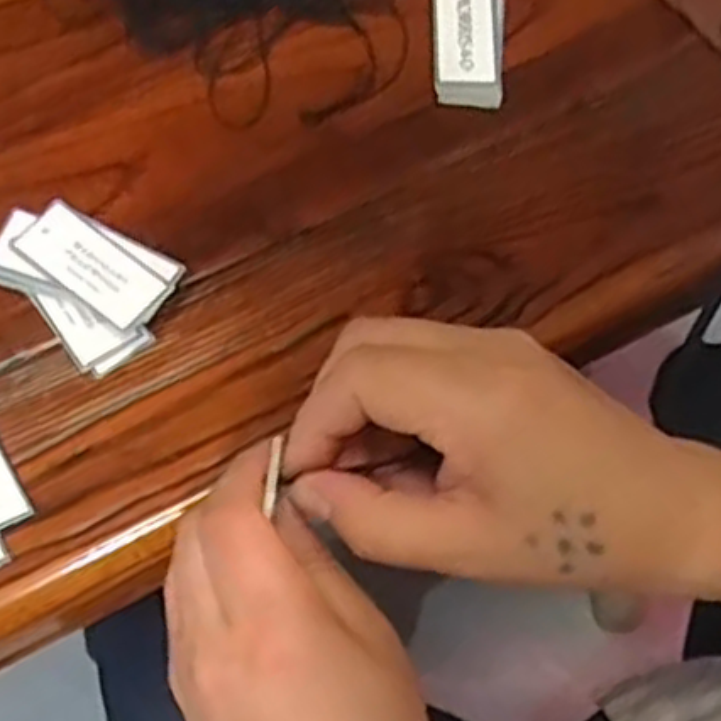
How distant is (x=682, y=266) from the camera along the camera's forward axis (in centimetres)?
41.5

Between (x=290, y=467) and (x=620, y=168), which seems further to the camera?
(x=620, y=168)

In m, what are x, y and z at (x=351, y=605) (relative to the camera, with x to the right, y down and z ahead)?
(-0.003, 0.071, 0.302)

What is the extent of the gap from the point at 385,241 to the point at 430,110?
0.065 m

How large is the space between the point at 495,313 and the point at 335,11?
0.157m

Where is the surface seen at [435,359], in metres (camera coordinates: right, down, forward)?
(0.020, 0.000, 0.285)

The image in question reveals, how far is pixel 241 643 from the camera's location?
28.7cm

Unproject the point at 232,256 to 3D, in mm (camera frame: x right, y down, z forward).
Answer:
(-49, -40, 414)

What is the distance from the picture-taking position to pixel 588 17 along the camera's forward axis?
459 mm

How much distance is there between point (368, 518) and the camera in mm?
292

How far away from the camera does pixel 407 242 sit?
0.418 m

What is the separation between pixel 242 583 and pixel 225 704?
0.112 feet

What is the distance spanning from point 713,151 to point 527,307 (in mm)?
108

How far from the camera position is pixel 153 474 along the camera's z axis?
0.380m

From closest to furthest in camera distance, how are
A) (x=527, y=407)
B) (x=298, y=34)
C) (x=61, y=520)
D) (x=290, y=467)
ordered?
(x=527, y=407)
(x=290, y=467)
(x=61, y=520)
(x=298, y=34)

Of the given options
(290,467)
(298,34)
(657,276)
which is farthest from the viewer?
(298,34)

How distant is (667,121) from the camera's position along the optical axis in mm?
443

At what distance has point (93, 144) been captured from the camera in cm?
43.8

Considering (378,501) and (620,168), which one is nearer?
(378,501)

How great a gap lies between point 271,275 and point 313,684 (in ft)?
0.586

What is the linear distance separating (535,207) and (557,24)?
3.63 inches

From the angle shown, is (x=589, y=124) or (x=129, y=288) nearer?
(x=129, y=288)

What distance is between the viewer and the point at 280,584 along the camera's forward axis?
11.26 inches
